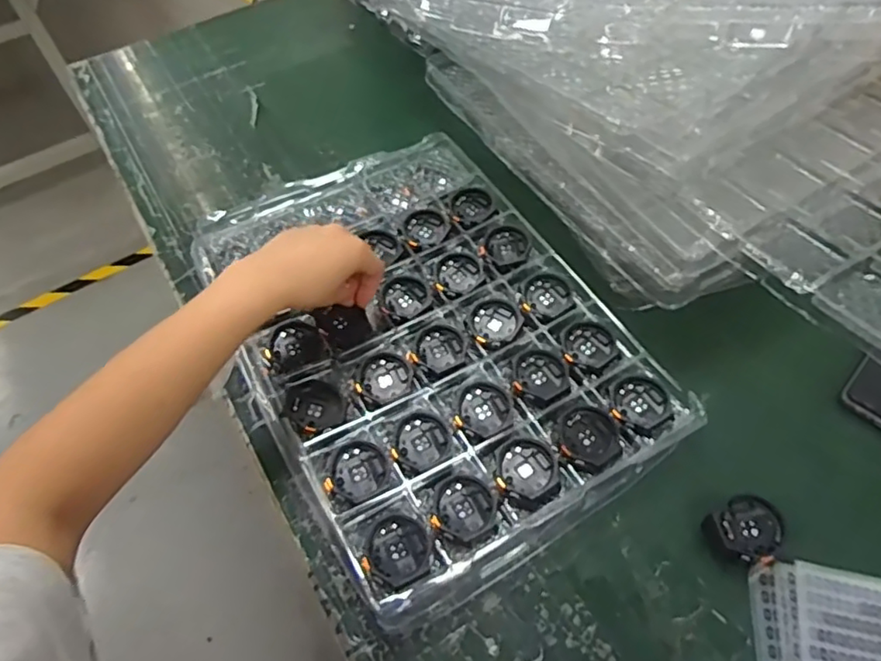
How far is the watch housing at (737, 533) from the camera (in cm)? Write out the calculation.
Endpoints: (701, 528), (784, 528)
Physical size: about 6.2 cm
Size in pixels = 784 - 701 = 83 px
Focal length: about 610 px
Depth = focal length * physical size / size in pixels = 610 * 6.2 / 83 = 45.6 cm
